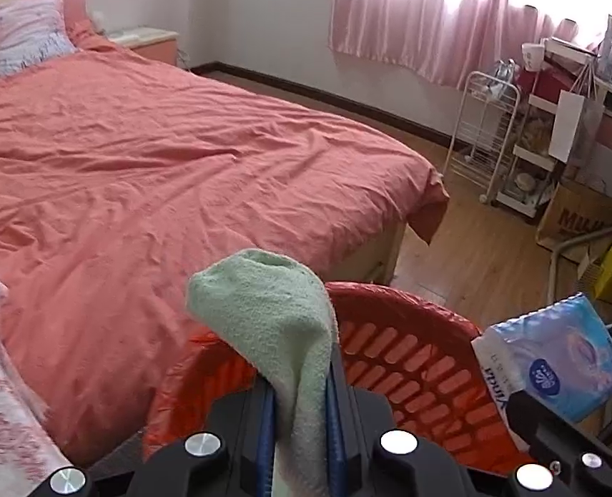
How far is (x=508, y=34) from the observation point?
179.7 centimetres

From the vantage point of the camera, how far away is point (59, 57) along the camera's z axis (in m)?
1.674

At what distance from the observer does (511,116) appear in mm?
1818

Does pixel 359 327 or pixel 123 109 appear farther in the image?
pixel 123 109

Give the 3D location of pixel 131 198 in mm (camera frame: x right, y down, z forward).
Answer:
(-364, -105, 871)

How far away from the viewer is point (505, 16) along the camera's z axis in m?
1.750

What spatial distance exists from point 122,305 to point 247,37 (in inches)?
103.91

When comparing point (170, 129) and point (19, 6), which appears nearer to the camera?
point (170, 129)

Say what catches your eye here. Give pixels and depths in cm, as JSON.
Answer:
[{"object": "orange trash basket", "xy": [402, 356], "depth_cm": 38.0}, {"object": "tissue pack", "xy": [553, 360], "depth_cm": 15.7}, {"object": "salmon cover", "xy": [116, 170], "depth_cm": 97.7}, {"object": "pale green sock", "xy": [292, 349], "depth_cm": 10.7}]

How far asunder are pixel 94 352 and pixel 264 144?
71.5 centimetres

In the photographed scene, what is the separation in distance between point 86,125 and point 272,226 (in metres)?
0.761

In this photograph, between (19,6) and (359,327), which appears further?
(19,6)

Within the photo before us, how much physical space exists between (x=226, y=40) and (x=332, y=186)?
2.416 m

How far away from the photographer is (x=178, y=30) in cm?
264.5

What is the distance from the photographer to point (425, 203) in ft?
3.892

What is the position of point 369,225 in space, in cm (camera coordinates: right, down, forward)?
(13.7, -5.0, 95.0)

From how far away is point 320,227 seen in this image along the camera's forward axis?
0.851 metres

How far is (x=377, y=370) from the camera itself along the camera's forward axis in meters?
0.400
